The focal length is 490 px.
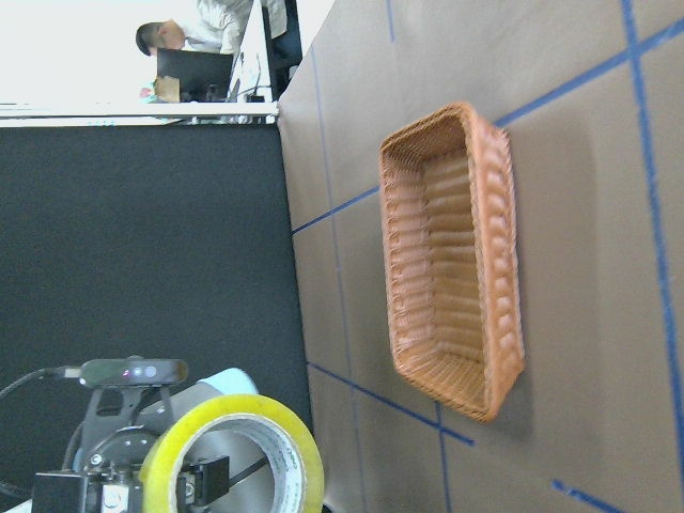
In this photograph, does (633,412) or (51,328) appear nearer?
(633,412)

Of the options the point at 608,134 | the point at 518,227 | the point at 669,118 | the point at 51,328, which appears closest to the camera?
the point at 669,118

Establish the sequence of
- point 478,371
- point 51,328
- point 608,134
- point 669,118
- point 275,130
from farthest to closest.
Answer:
point 275,130 → point 51,328 → point 478,371 → point 608,134 → point 669,118

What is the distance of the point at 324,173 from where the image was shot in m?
1.18

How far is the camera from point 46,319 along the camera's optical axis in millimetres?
1335

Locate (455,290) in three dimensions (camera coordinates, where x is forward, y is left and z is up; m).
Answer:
(0.670, -0.152, -0.048)

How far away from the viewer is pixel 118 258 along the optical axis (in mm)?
1398

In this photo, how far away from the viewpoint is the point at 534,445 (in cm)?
56.1

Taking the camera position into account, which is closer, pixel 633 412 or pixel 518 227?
pixel 633 412

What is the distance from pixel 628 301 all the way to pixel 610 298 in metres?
0.02

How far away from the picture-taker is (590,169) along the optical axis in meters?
0.45

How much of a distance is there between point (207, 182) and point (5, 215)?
1.753ft

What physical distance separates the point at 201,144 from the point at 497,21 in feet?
3.64

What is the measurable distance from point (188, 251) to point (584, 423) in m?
1.21

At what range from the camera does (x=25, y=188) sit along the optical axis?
1333 mm

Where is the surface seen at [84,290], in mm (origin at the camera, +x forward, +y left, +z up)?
(1368, 716, -98)

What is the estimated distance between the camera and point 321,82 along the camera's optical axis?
1132mm

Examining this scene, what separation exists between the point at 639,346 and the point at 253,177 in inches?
49.81

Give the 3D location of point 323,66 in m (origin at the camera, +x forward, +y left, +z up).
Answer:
(1.106, 0.045, 0.421)

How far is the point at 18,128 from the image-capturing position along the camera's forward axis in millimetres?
1333

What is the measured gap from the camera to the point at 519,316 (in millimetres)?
561

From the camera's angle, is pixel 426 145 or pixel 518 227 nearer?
pixel 518 227

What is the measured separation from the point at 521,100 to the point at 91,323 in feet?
4.18
